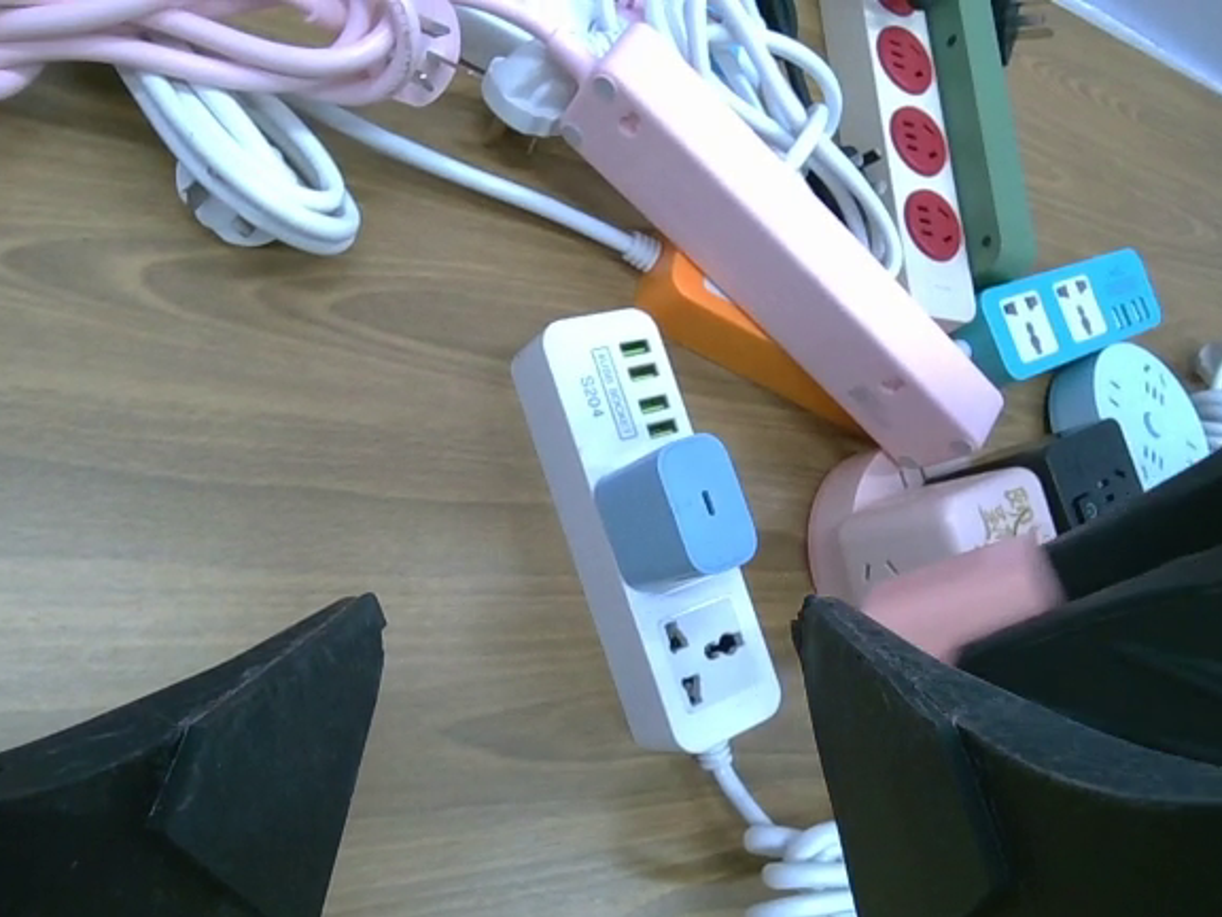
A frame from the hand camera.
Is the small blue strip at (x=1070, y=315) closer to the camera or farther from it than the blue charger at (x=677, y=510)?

farther

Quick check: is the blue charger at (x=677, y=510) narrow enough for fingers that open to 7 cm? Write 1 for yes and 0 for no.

1

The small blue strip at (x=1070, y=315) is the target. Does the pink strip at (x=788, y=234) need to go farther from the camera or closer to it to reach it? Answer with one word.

farther

